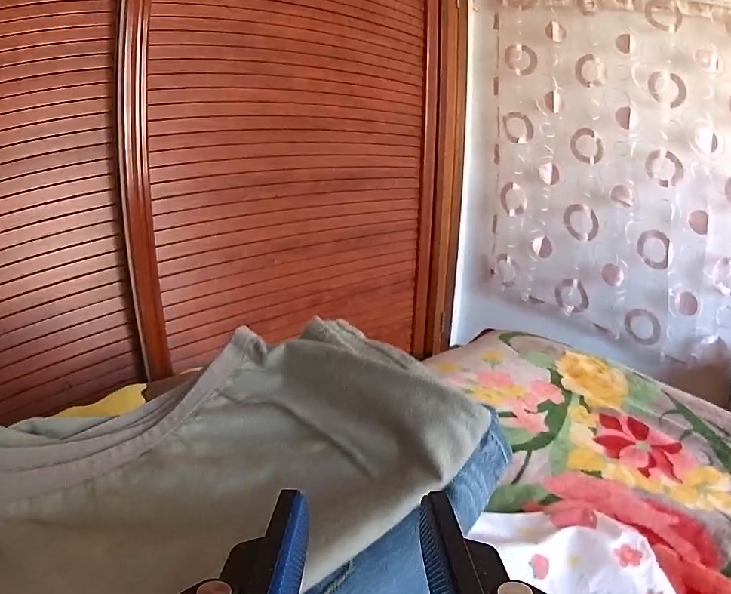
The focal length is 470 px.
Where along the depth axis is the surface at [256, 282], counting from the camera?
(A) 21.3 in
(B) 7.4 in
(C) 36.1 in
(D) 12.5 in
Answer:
C
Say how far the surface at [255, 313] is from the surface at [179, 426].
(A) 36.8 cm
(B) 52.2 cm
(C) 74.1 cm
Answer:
C
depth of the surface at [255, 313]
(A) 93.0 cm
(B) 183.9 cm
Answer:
A
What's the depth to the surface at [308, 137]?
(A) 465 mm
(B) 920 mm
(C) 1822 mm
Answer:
B
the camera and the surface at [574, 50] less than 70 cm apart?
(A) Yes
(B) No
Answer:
B
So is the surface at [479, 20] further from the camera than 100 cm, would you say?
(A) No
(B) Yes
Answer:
B
